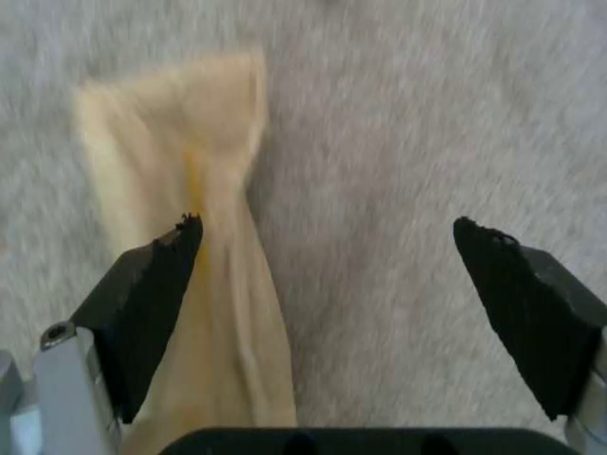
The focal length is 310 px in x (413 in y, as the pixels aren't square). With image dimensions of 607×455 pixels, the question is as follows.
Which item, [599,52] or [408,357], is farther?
[599,52]

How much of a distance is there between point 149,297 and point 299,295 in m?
0.09

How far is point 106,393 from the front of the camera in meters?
0.07

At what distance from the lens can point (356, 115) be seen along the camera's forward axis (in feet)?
0.59

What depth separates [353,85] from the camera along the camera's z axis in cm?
18.3

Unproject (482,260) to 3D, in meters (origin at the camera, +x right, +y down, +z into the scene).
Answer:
(0.063, 0.009, 0.108)

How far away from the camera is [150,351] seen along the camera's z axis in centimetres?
8.9

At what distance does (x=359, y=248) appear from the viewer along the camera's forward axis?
17.2 cm

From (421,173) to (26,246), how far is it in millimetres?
216

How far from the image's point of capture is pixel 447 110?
18.6cm

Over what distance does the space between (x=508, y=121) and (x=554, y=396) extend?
150mm

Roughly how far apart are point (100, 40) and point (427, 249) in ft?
0.68

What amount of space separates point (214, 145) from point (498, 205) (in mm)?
166

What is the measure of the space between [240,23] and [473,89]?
0.15 meters

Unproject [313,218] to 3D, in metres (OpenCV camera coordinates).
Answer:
(0.005, -0.004, 0.172)

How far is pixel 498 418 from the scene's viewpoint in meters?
0.17

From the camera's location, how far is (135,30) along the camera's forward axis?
175mm

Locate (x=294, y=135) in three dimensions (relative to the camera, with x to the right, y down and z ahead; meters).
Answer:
(-0.005, -0.040, 0.177)

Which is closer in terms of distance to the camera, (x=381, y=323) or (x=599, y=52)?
(x=381, y=323)

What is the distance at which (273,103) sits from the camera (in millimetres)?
178
